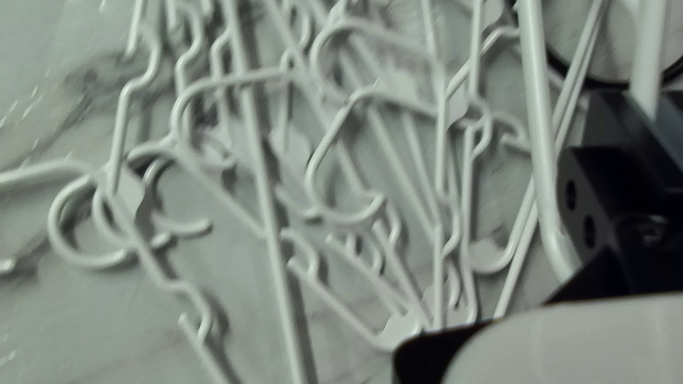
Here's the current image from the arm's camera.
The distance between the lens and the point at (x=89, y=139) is 380mm.
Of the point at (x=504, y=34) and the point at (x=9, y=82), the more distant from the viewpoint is the point at (x=504, y=34).
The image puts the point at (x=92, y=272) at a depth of 382mm.
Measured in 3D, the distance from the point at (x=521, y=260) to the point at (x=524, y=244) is 10mm.
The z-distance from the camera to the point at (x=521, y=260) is 442mm.
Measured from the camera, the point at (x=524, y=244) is 442mm away.
